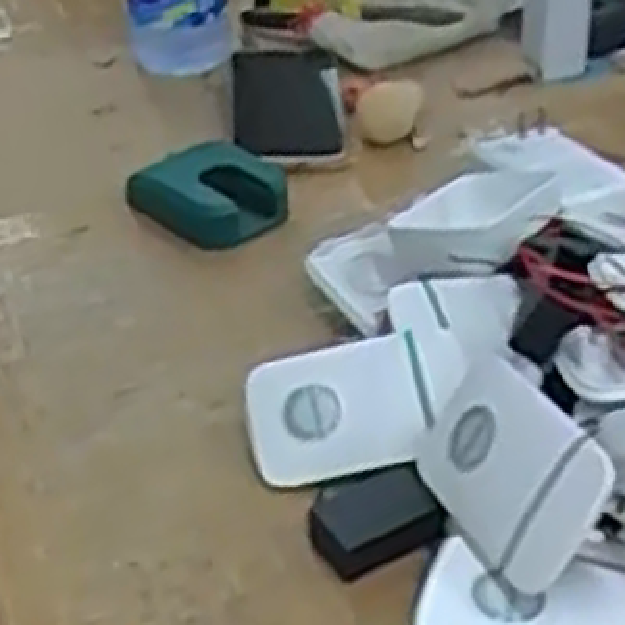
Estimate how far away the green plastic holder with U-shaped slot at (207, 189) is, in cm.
79.5
